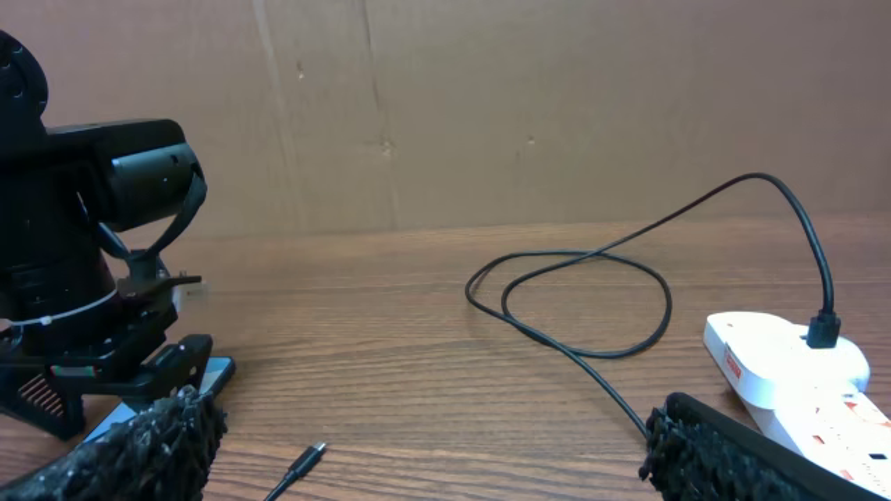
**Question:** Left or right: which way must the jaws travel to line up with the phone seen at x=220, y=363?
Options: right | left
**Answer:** left

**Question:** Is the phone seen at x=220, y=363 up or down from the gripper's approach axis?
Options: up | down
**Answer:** down

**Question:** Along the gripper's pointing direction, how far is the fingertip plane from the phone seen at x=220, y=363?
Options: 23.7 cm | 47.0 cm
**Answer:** 23.7 cm

